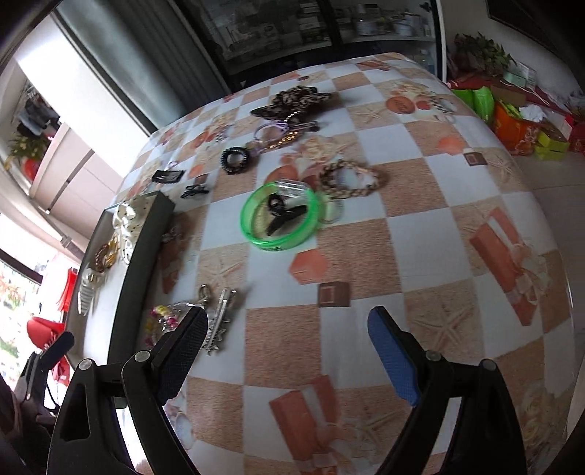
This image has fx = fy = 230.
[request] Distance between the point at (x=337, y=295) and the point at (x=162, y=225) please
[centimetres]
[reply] about 23.0 cm
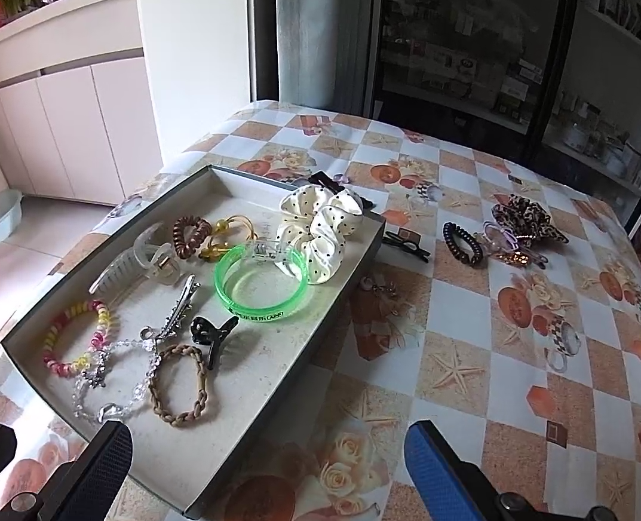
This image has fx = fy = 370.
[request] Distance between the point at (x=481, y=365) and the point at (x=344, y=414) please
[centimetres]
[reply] about 12.9 cm
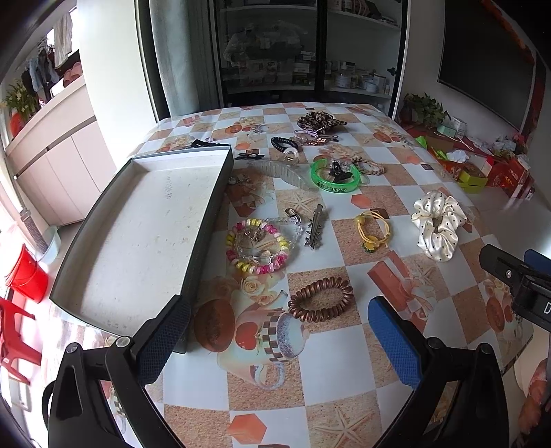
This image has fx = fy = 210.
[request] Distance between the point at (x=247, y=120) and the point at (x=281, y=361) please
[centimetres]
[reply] about 52.0 cm
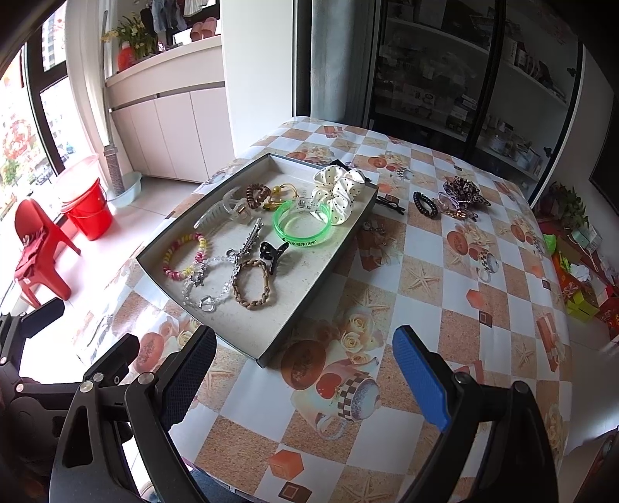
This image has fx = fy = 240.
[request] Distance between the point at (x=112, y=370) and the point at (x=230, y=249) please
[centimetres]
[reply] about 21.4 cm
